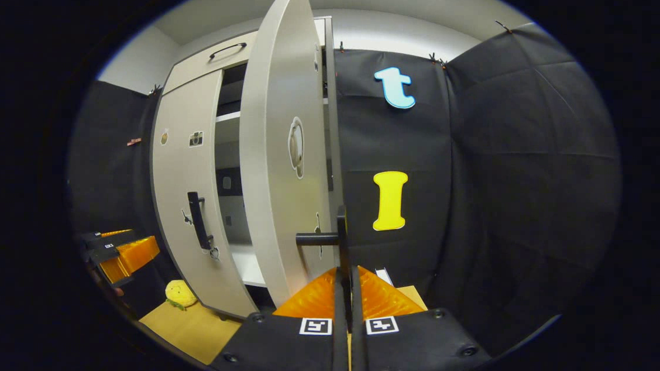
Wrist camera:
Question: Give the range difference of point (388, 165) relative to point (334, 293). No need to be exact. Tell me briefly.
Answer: About 0.61 metres further away.

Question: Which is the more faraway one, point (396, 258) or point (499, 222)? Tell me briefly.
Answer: The more distant is point (396, 258).

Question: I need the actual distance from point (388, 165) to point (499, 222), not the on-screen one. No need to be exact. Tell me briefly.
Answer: Roughly 0.51 metres in a straight line.

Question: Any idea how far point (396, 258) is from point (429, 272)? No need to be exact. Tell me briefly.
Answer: Best guess: 0.23 metres.

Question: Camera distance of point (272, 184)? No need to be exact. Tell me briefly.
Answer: I'd estimate 0.10 metres.

